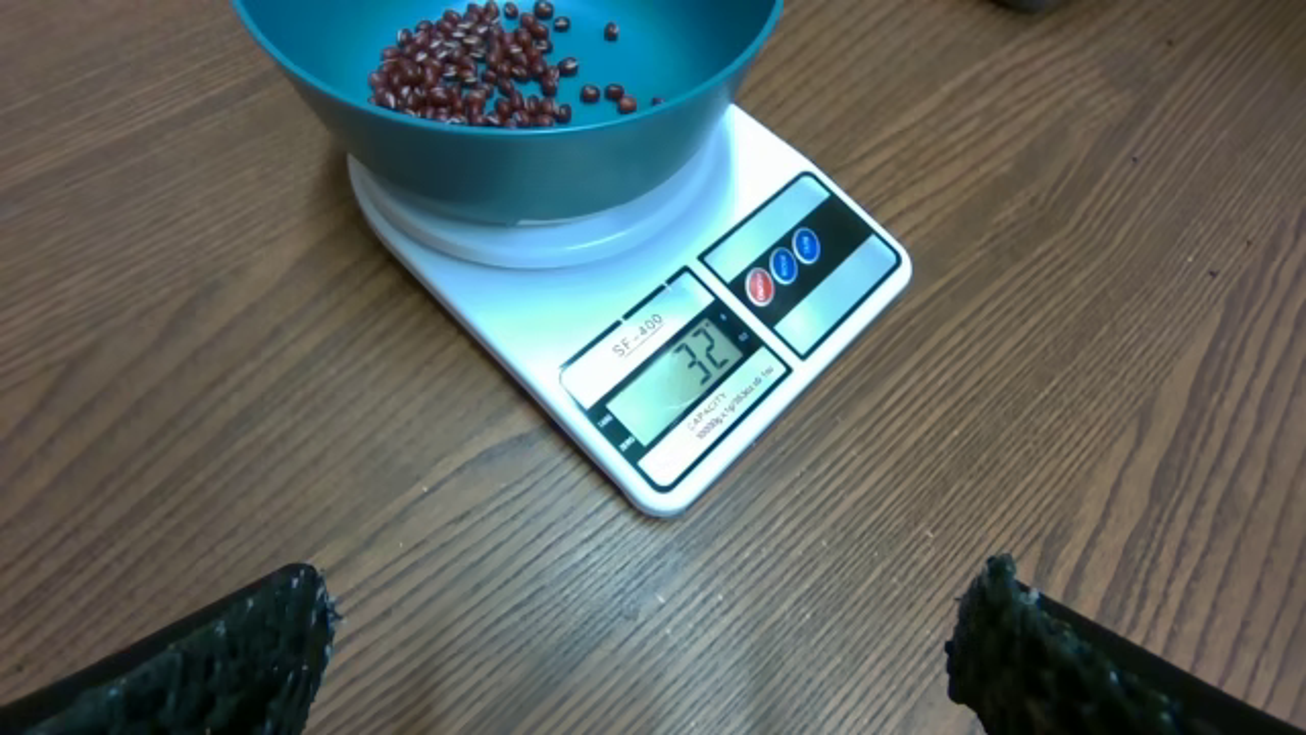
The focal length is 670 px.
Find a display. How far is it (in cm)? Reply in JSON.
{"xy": [696, 360], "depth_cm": 23.5}
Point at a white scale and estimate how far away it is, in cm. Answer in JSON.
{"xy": [668, 309], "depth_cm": 24.0}
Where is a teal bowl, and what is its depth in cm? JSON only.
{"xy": [533, 174], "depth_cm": 18.3}
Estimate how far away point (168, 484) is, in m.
0.218
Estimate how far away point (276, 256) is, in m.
0.261
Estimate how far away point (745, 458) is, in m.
0.240
